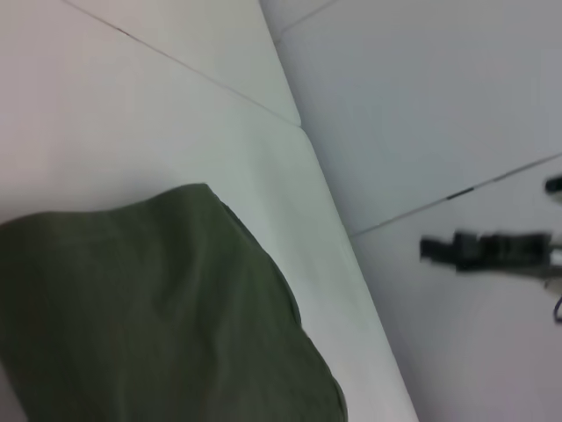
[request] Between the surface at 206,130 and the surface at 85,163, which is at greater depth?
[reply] The surface at 206,130.
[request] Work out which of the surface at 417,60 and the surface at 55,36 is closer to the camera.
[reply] The surface at 55,36.
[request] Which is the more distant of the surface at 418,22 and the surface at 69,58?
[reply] The surface at 418,22.
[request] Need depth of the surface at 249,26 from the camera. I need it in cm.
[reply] About 82.3 centimetres.
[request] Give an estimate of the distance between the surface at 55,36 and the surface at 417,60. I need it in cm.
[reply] About 60.0 centimetres.
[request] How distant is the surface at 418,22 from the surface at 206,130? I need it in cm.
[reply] About 46.3 centimetres.
